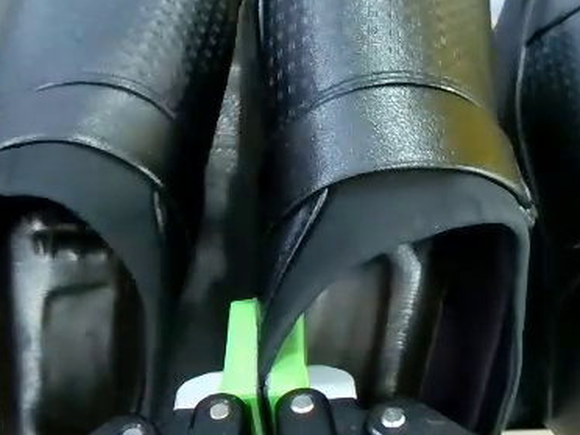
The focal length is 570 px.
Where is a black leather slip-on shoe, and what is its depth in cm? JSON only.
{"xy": [396, 200], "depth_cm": 11.1}
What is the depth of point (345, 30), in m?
0.132
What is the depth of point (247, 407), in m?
0.108
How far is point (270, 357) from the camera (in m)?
0.116
